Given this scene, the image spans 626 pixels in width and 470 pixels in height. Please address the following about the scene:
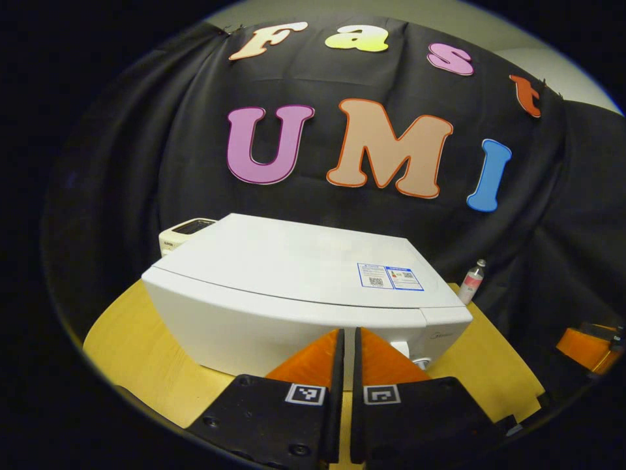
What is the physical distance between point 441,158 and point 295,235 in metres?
0.521

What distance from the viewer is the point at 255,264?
245 millimetres

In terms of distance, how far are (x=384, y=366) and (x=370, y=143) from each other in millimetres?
596

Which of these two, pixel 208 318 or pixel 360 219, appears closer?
pixel 208 318

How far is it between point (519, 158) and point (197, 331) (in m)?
1.023

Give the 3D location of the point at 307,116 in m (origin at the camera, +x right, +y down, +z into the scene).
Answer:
(-0.035, -0.406, 0.541)

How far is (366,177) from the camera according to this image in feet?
1.875

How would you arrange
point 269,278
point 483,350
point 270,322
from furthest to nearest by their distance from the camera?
point 483,350, point 269,278, point 270,322

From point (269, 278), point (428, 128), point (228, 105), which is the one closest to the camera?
point (269, 278)

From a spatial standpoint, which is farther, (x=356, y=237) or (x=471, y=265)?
(x=471, y=265)

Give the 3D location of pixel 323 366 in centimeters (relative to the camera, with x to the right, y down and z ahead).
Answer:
(0.2, 8.0, 9.2)

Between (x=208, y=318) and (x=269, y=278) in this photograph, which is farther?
(x=269, y=278)

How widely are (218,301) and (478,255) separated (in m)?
0.781

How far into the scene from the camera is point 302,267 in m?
0.251

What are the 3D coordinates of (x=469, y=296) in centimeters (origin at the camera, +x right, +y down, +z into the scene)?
(45.2, 20.8, 46.3)

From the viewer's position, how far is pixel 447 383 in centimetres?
5.5

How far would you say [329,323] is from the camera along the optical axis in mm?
168

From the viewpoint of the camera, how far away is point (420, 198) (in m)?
0.569

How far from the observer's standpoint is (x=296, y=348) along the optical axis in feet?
0.602

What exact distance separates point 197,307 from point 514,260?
102.2cm

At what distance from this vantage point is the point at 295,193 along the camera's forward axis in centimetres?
63.5

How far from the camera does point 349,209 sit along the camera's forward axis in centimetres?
61.8

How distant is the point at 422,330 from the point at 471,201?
59.4 cm
